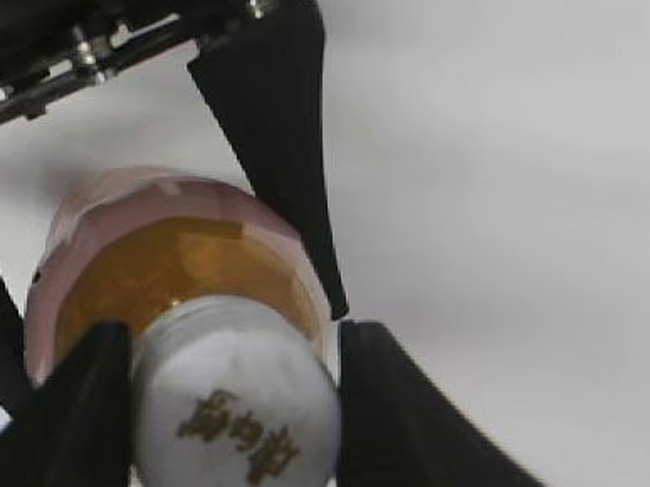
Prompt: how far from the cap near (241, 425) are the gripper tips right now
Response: It measures 0.014 metres.

